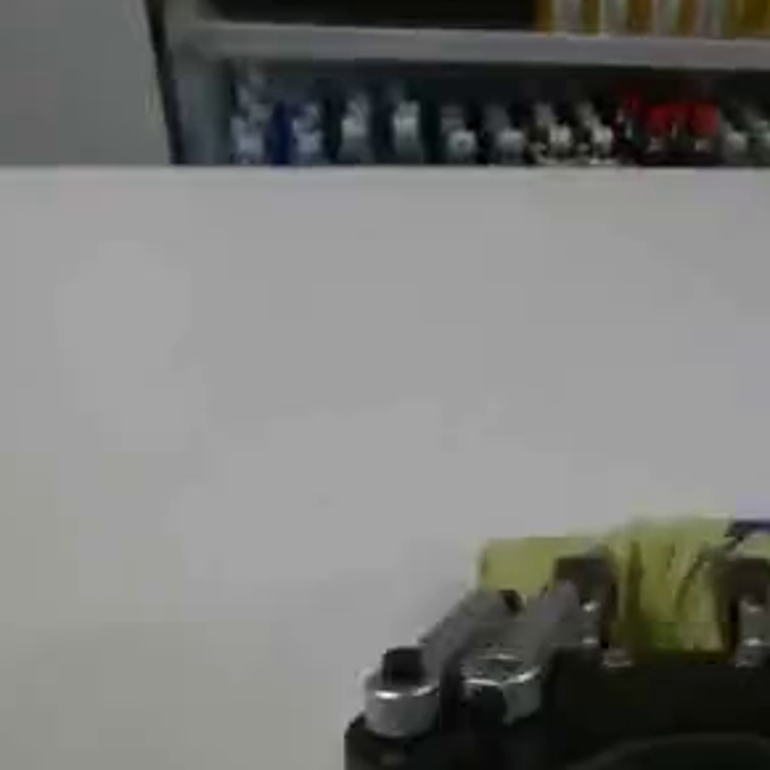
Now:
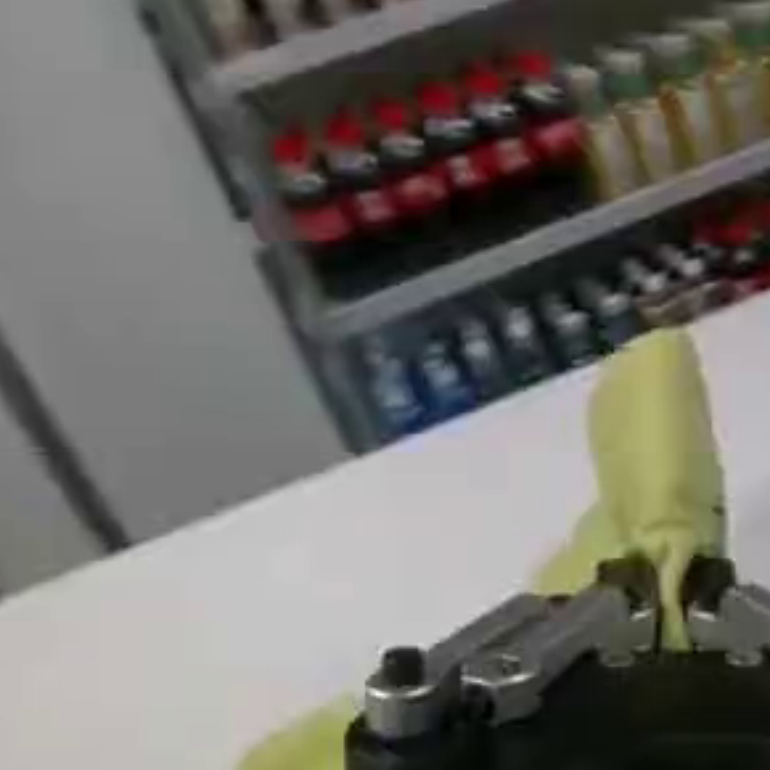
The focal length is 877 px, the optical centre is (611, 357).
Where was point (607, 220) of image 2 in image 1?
[538, 51]
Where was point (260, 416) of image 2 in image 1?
[101, 110]
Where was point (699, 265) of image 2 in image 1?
[610, 138]
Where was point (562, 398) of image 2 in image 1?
[393, 191]
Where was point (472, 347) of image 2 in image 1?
[351, 123]
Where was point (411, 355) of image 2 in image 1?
[283, 106]
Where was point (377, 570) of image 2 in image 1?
[107, 285]
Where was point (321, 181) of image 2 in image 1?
out of view
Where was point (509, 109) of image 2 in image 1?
out of view
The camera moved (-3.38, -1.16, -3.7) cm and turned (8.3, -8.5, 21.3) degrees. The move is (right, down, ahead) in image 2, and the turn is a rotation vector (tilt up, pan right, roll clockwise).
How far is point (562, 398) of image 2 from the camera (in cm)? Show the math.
Match in image 1: (393, 191)
Lens distortion: small
With the camera's turn undone = (393, 191) rotated by (-8.3, 8.5, -21.3) degrees = (506, 383)
Shift in x = 506 − 562 = -56 px
Pixels from centre = 506 − 611 = -105 px
Depth = (focal length × move right − pixels from centre × move ahead) / shift = (877 × (-3.38) − (-105) × (-3.7)) / (-56) = (-2964.26 − 388.5) / (-56) = -3352.76 / (-56) = 59.9 cm
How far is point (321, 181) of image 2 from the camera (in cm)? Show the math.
Match in image 1: out of view, so can't triangulate
Estimated depth ≈ 122.4 cm
